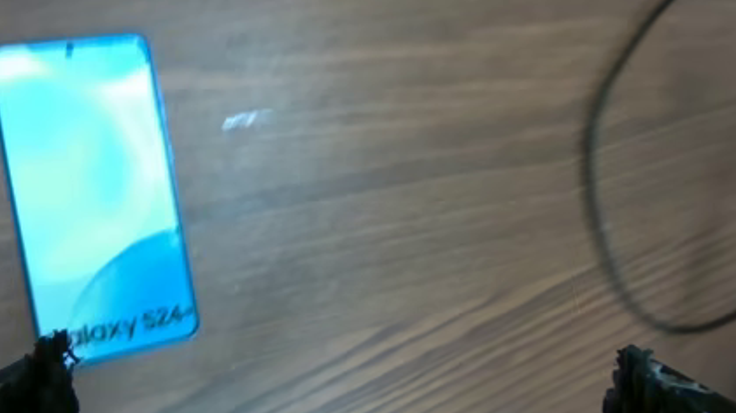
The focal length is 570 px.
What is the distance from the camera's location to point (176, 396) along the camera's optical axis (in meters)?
0.295

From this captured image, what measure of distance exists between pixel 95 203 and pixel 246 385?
12.4 cm

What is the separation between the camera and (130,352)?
11.12 inches

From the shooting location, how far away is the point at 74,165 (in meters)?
0.271

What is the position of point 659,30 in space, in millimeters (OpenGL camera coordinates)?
(210, 127, -410)

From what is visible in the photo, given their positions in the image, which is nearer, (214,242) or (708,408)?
(708,408)

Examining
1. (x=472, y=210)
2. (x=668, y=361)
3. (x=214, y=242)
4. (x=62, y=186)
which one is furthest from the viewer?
(x=668, y=361)

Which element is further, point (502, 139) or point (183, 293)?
point (502, 139)

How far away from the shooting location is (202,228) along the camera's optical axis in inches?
11.79

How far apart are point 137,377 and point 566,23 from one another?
1.116 feet

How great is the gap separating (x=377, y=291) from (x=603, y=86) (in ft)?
0.696

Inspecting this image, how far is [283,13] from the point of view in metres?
0.314

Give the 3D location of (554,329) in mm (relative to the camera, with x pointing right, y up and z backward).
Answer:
(121, -80, -377)

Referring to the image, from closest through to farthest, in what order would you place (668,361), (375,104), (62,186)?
(62,186) → (375,104) → (668,361)

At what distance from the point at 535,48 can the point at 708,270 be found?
212mm

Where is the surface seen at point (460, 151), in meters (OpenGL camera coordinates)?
(0.056, 0.034, -0.353)

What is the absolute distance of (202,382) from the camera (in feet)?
0.984

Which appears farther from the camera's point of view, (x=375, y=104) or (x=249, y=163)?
(x=375, y=104)

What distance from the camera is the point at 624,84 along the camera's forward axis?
39.8 centimetres

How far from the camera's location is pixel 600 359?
0.390 m

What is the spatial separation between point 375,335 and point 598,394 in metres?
0.167

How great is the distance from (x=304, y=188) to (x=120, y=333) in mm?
120

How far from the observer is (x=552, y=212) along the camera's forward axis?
1.237 ft
